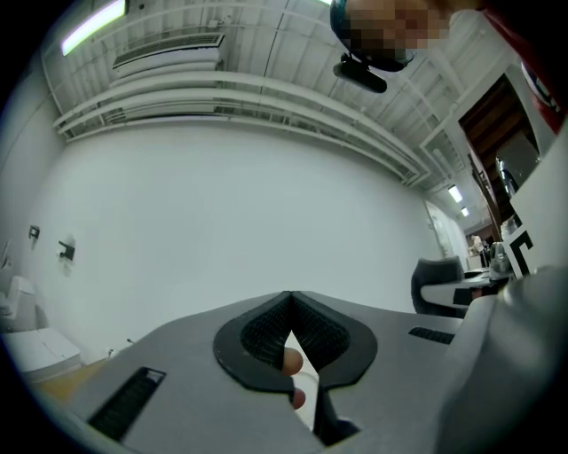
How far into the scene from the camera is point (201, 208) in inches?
29.10

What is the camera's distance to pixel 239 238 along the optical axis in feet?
2.423

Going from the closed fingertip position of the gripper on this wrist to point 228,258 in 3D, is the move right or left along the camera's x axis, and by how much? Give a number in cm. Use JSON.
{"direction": "left", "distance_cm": 31.6}

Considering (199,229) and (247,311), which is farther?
(199,229)

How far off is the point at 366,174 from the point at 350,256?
1.188 meters

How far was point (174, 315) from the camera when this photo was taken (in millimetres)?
471

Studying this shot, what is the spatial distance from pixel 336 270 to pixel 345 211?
0.513m

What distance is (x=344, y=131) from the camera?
118.0 centimetres

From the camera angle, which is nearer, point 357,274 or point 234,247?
point 234,247

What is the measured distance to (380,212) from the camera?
1253mm

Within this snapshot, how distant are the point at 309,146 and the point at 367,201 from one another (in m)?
0.860

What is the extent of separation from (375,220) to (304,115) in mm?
1217

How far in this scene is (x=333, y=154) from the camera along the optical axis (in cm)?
141.7

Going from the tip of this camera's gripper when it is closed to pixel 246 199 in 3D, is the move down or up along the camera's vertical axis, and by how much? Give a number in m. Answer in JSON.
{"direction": "up", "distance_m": 0.231}

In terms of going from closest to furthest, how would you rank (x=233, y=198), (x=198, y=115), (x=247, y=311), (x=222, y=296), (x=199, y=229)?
(x=247, y=311)
(x=222, y=296)
(x=199, y=229)
(x=233, y=198)
(x=198, y=115)

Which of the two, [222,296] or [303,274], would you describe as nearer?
[222,296]

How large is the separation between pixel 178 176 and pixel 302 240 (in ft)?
3.201

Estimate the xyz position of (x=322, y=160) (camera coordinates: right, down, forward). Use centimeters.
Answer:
(38.3, -69.3, 130.1)

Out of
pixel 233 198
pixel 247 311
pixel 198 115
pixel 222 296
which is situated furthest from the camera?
pixel 198 115

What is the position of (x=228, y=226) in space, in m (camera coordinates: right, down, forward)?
(-0.336, 0.004, 0.747)

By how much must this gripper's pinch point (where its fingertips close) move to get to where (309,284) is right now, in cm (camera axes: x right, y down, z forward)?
(12.8, 29.1, 63.5)

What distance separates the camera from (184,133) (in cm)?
94.7

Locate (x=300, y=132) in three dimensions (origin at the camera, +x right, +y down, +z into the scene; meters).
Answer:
(0.146, -0.957, 1.207)

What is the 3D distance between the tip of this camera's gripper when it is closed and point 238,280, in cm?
63.7

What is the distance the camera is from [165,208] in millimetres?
664

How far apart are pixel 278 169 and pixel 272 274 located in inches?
31.74

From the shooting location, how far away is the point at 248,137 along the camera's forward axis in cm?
112.7
